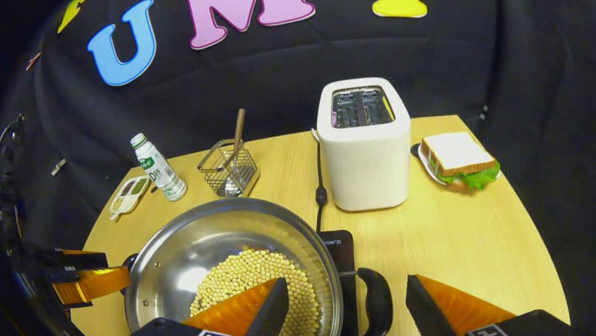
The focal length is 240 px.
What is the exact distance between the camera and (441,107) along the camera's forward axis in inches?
26.40

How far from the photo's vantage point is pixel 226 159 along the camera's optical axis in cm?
51.2

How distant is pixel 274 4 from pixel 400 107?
0.49 metres

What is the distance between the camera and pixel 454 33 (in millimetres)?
494

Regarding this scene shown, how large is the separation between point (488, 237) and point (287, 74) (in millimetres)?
641

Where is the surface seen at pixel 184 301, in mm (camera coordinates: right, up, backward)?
(-154, -182, -232)

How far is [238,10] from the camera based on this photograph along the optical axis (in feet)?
1.66

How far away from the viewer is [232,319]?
0.09 m

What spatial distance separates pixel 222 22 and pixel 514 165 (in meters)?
1.08

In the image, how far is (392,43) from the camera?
1.799 feet

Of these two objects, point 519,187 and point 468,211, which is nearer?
point 468,211

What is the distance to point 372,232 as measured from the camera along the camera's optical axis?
32.7cm

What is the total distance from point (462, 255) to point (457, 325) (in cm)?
24.5

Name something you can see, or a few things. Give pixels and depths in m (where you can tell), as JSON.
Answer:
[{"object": "sandwich", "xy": [460, 160], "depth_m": 0.318}, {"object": "white toaster", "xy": [363, 155], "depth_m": 0.288}, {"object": "cooktop", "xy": [333, 246]}]

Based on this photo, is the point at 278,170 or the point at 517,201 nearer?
the point at 517,201

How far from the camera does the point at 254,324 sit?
8.6 centimetres

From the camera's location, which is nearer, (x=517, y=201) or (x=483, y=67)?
(x=517, y=201)

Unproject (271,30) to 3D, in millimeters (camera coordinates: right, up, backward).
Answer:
(-92, 419, -546)
